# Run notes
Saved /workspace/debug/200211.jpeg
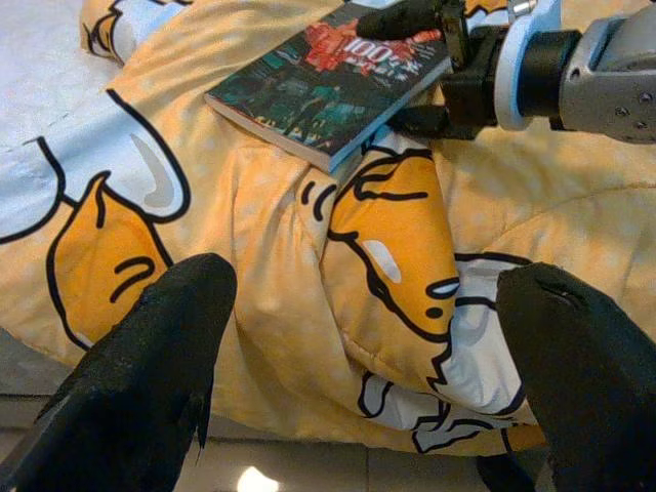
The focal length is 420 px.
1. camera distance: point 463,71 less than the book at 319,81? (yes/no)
yes
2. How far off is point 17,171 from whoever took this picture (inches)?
13.2in
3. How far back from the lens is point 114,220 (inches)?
12.7in
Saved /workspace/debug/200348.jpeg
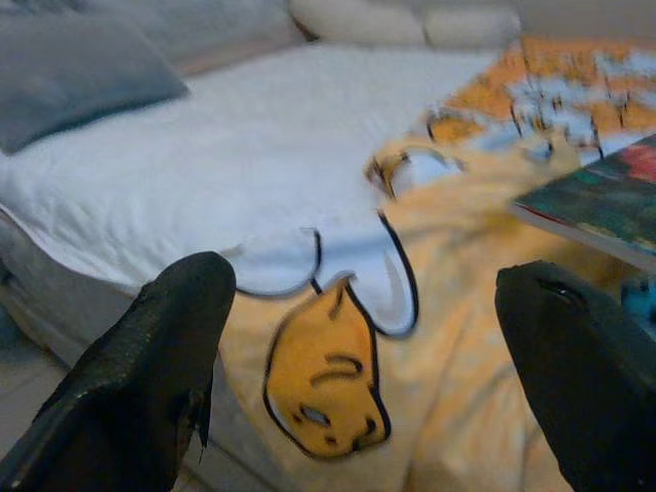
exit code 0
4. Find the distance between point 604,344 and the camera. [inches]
2.5in
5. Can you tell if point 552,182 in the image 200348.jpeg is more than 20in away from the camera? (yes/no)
no
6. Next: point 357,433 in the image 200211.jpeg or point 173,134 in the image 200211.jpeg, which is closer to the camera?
point 173,134 in the image 200211.jpeg
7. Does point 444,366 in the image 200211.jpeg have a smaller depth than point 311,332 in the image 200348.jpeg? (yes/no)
yes
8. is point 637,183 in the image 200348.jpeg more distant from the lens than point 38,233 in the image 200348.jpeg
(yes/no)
no
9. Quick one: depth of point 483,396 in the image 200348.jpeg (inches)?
11.7in
